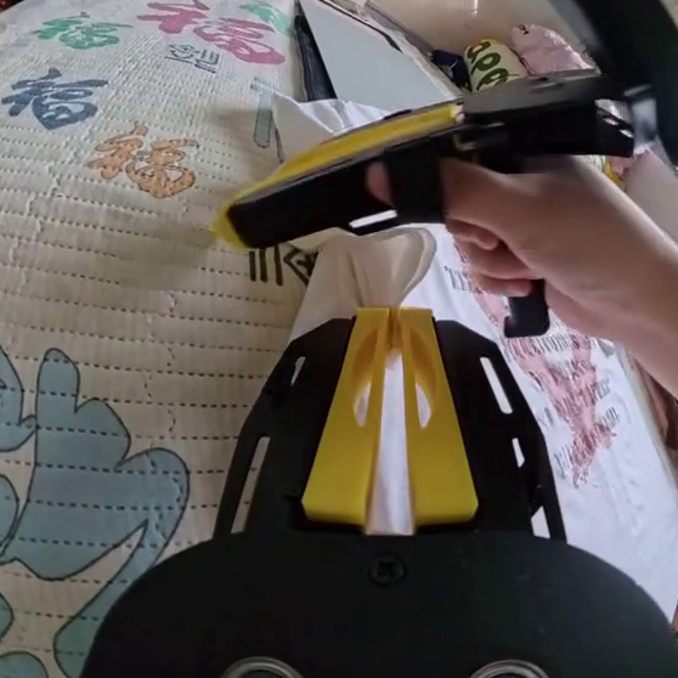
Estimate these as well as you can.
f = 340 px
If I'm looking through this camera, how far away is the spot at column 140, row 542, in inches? 8 inches
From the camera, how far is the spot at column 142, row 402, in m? 0.24 metres
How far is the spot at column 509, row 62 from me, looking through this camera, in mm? 2086 millimetres
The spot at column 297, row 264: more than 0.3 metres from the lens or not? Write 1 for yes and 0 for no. 1
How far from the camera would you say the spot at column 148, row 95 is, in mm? 377 millimetres
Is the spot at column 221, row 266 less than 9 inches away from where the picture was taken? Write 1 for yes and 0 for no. 0
